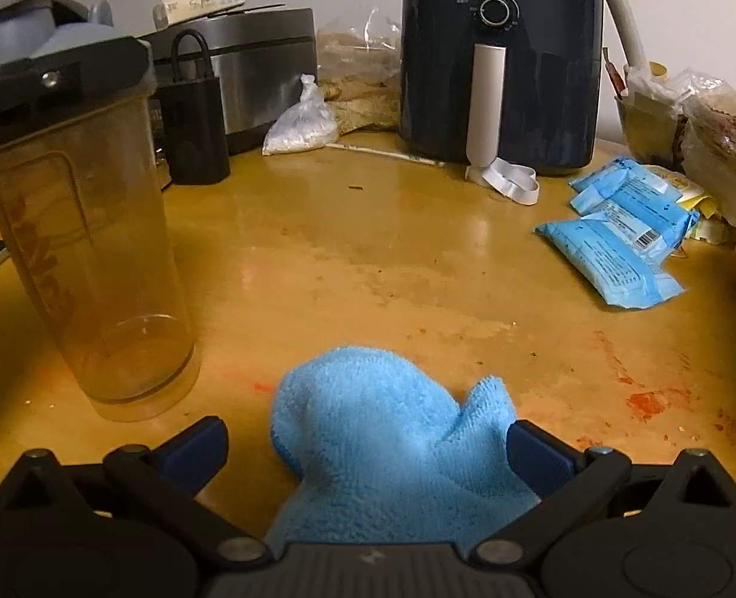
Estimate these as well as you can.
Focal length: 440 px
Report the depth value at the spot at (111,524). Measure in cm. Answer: 5.4 cm.
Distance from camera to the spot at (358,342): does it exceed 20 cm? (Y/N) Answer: Y.
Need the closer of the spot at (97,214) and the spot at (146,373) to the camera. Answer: The spot at (97,214).
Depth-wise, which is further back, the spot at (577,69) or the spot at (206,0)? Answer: The spot at (206,0).
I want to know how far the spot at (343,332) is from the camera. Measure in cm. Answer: 26.7 cm.
